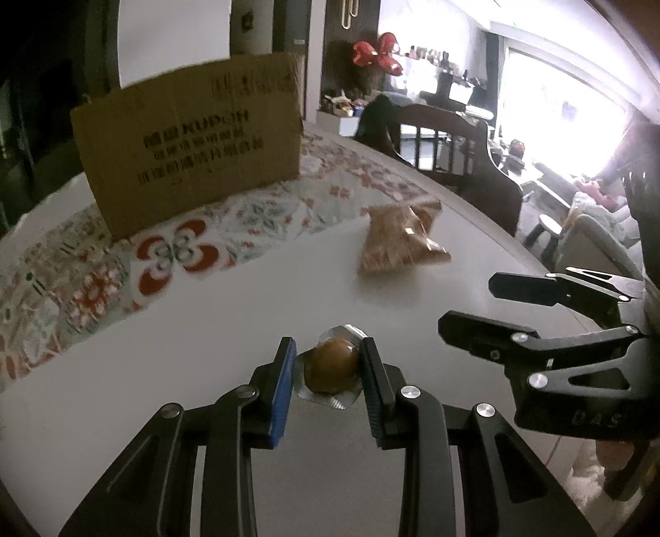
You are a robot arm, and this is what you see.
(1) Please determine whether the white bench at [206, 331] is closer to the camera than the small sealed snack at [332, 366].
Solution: Nope
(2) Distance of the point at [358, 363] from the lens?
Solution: Around 11.1 cm.
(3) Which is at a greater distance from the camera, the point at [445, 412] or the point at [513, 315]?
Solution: The point at [513, 315] lies farther out.
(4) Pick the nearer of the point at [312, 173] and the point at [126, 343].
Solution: The point at [126, 343] is nearer.
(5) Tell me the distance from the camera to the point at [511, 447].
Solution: The camera is 4.6 cm from the point at [511, 447].
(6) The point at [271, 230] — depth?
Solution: About 21.6 cm from the camera.
